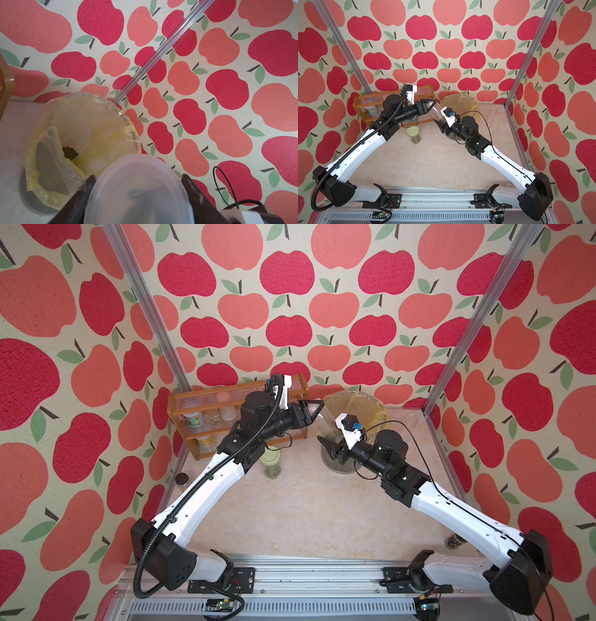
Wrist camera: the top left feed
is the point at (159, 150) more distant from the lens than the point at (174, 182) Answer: yes
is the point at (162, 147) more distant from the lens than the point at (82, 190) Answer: yes
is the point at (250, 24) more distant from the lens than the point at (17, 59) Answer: yes
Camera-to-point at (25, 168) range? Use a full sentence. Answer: Along the camera's viewing axis, the point at (25, 168) is 20.8 cm out.
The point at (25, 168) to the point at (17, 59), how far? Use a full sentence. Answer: Going straight from the point at (25, 168) to the point at (17, 59) covers 33.7 cm.
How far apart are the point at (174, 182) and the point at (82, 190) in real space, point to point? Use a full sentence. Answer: The distance separating the point at (174, 182) and the point at (82, 190) is roughly 5.8 cm.
